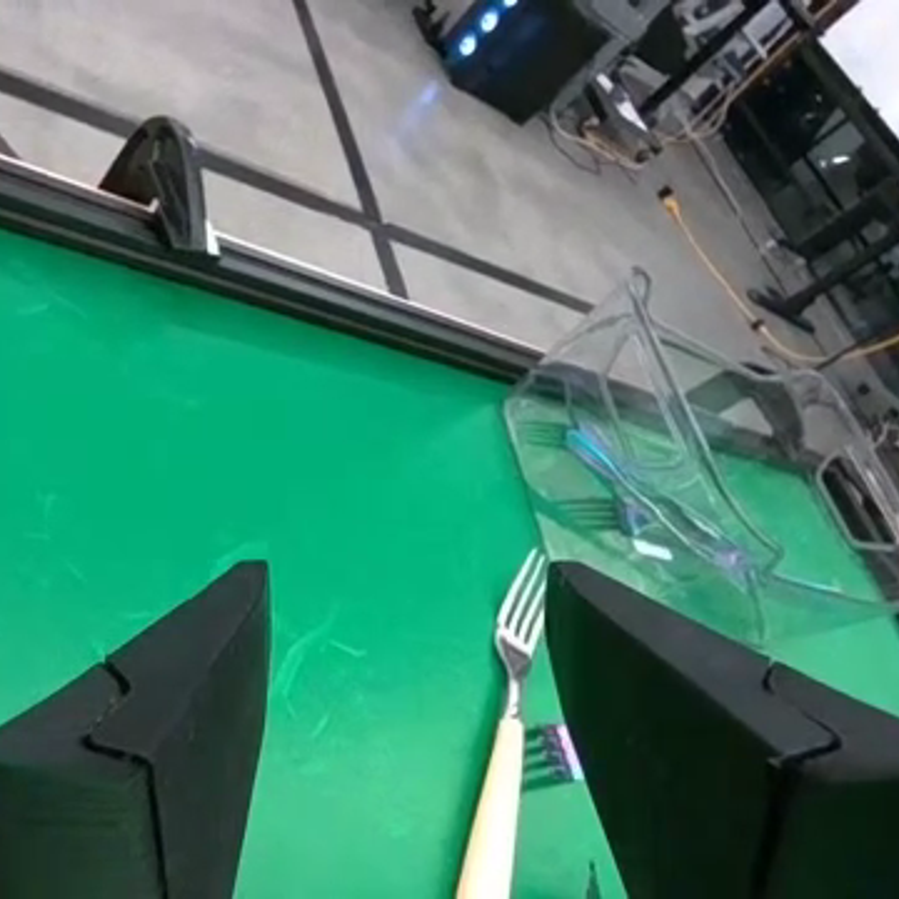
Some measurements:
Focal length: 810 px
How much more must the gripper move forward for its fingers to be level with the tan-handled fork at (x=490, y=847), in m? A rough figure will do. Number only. 0.13
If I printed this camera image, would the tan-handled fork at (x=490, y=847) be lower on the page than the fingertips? yes
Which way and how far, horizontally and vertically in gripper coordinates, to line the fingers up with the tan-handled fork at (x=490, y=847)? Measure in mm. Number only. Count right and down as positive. [46, 177]
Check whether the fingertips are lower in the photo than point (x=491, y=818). no
